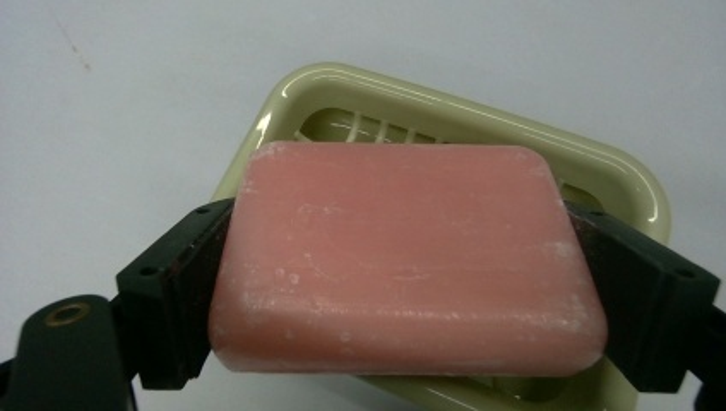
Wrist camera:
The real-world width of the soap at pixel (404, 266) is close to 49 mm.
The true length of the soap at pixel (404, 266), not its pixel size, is 70 mm.
